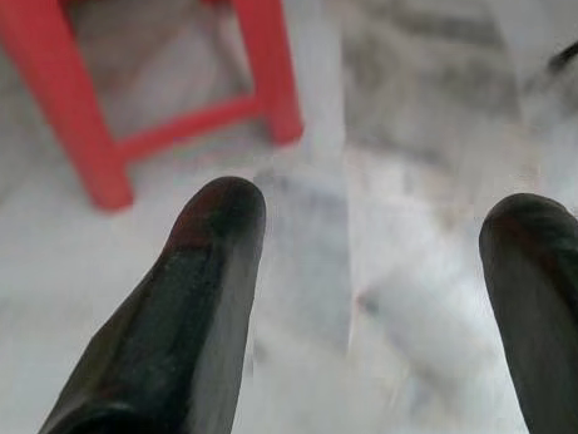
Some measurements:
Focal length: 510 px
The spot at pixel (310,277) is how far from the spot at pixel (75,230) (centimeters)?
About 36.4 centimeters apart.
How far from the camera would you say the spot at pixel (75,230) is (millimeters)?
It's 806 millimeters away.
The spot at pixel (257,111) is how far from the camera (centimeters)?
The camera is 73.1 centimeters from the spot at pixel (257,111).
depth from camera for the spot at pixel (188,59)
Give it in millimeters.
The spot at pixel (188,59) sits about 889 millimeters away.
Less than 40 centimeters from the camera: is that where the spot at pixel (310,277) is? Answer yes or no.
no
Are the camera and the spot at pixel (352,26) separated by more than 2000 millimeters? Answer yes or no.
no
